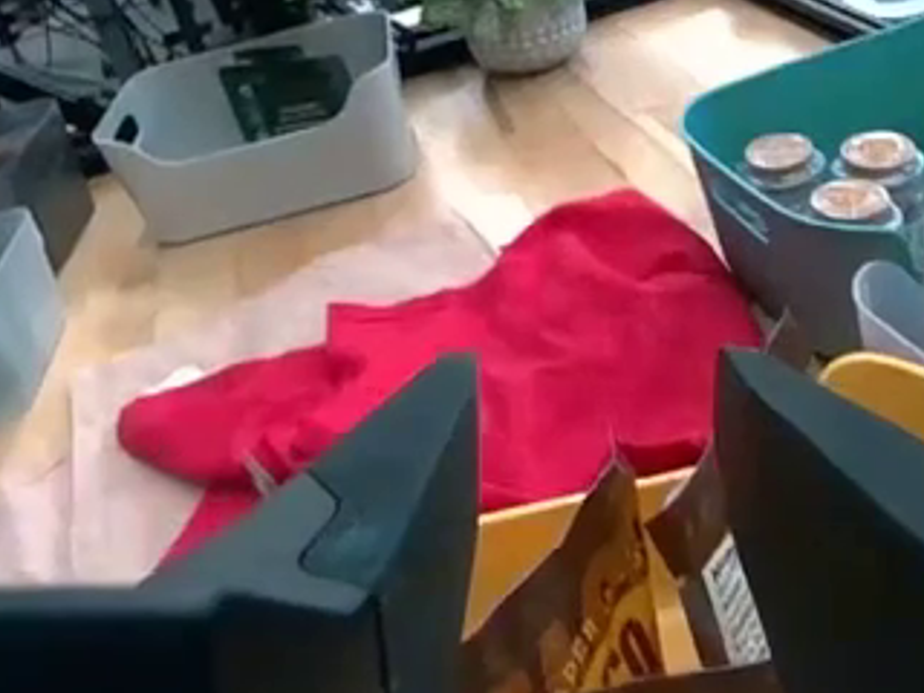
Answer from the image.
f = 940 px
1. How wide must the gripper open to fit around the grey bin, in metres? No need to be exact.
0.19 m
